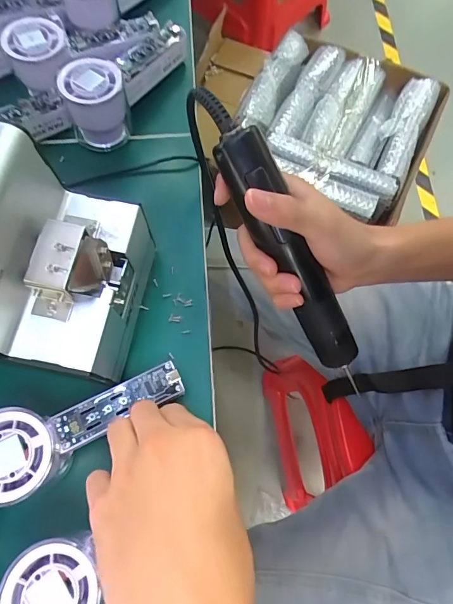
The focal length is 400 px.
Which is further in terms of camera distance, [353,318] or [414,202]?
[414,202]

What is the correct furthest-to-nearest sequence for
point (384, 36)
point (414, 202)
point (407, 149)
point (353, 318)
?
point (384, 36) → point (414, 202) → point (407, 149) → point (353, 318)

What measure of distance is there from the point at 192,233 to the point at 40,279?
0.155 metres

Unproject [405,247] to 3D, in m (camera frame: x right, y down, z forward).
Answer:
(0.135, -0.041, 0.298)

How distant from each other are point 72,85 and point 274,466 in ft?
3.051

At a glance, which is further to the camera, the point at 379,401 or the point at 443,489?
the point at 379,401

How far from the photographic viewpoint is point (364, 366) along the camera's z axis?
0.492 meters

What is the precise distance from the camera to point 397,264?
30.2cm

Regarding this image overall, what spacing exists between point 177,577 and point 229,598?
0.072 feet

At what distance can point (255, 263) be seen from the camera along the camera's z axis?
28.9 cm

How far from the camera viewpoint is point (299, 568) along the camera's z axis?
0.434 m

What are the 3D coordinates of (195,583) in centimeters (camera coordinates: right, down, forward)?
(-1.2, 11.1, 15.6)

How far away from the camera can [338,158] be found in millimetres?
788

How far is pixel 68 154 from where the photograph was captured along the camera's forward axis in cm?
38.5

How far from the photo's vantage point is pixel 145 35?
39.2cm

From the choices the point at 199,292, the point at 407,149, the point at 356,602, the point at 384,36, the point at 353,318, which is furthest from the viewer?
the point at 384,36

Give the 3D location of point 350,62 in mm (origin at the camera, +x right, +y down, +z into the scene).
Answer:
(266, -516, 854)

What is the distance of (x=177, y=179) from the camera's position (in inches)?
14.74

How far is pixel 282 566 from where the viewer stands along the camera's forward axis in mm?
440

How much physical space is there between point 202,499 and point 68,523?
0.187 metres

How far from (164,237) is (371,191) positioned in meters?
0.540

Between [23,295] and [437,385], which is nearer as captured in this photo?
[23,295]

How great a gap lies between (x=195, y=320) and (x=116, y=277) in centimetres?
8.7
